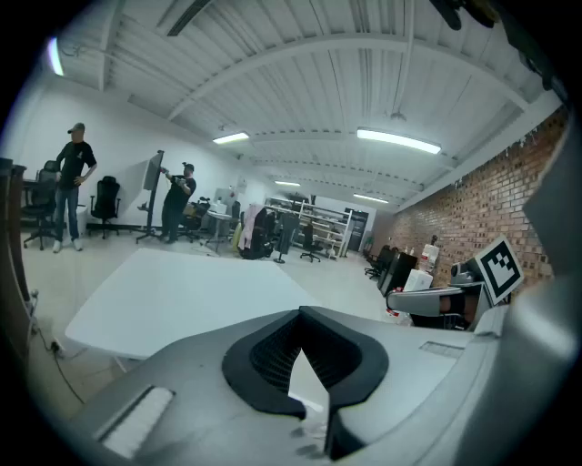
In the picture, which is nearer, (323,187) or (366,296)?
(366,296)

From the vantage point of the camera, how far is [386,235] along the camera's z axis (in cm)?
460.0

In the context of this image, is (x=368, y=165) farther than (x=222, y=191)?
No

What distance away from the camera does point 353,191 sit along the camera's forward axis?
4462mm

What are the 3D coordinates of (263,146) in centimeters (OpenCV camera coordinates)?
(-85.1, -245.8, 338.6)

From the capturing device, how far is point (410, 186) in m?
2.844

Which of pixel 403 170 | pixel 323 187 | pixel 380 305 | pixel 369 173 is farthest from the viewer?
pixel 323 187

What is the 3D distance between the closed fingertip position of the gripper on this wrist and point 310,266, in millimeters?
3501

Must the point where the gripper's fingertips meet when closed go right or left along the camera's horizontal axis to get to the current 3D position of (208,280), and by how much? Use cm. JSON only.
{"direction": "left", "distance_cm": 35.5}

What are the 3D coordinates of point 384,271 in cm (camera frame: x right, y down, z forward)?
(225.7, 90.9, 302.8)

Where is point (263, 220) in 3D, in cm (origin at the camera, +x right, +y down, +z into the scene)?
(-43.7, -20.9, 192.2)

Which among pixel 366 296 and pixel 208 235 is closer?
pixel 366 296

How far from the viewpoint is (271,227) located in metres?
4.315

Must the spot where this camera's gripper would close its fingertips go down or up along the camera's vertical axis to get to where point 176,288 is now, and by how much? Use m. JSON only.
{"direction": "down", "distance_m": 0.132}

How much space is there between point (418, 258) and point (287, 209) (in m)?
4.002

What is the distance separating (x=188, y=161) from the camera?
279.7 cm

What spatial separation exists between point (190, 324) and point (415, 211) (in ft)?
14.264

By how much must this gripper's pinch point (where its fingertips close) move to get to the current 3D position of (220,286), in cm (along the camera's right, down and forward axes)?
(-30.1, 15.0, 38.3)

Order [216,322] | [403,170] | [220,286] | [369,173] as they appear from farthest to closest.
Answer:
1. [369,173]
2. [403,170]
3. [220,286]
4. [216,322]

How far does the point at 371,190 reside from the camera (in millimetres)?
4209

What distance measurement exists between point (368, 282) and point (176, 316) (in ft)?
12.642

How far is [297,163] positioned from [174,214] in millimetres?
3527

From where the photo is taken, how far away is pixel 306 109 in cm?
174.7

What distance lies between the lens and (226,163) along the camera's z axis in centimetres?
380.0

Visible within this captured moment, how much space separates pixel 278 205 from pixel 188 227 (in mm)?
2942

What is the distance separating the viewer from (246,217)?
183.9 cm

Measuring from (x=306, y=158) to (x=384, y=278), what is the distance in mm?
3711
